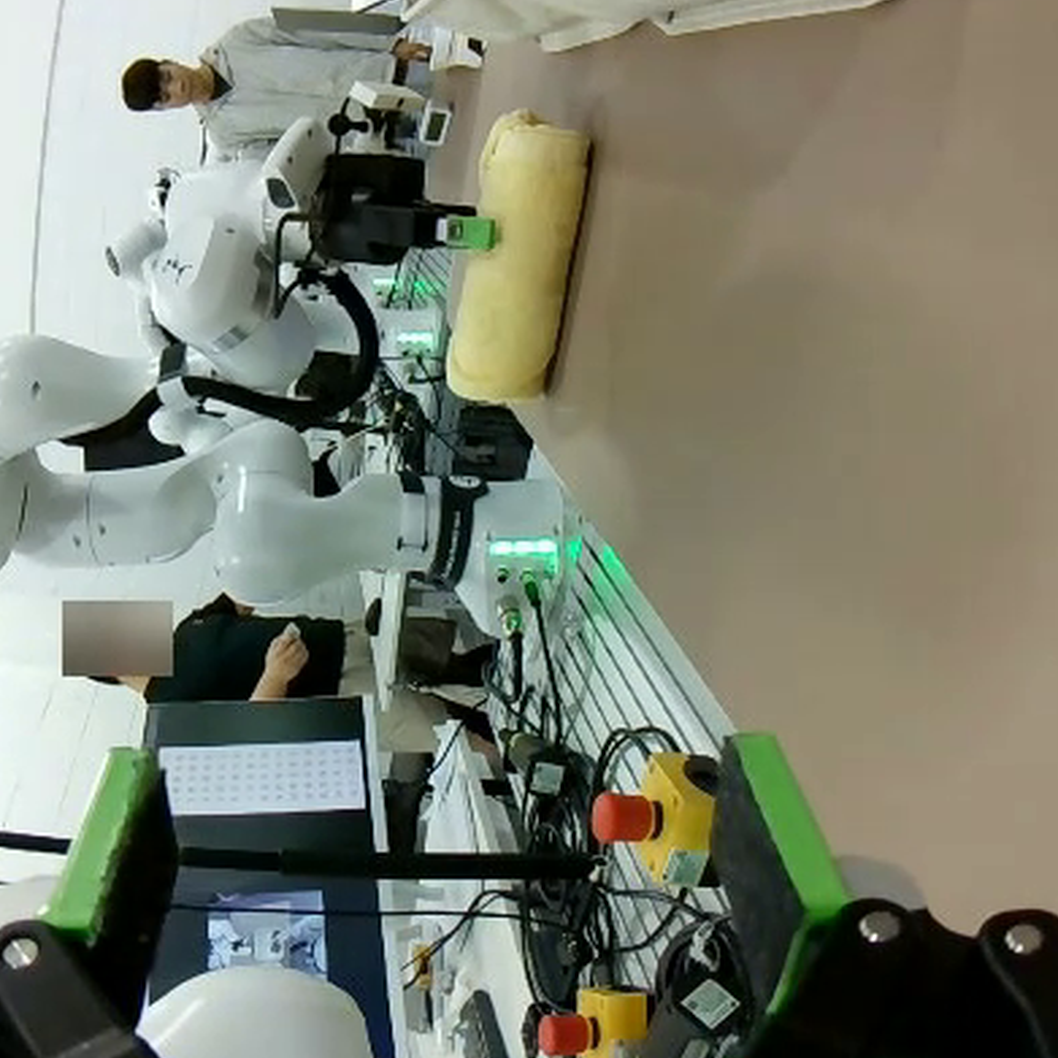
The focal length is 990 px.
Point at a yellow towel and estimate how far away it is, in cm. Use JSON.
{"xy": [523, 255], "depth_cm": 70.0}
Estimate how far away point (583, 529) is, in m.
1.033
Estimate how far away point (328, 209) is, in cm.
76.0
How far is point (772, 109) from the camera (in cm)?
43.1
